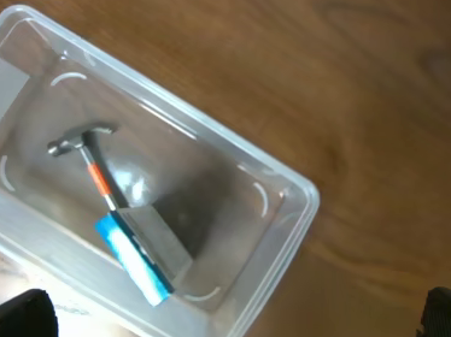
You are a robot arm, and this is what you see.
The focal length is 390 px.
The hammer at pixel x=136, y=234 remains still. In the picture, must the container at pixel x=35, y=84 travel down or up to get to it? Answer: Down.
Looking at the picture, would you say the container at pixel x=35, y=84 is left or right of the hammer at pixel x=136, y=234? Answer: Left.
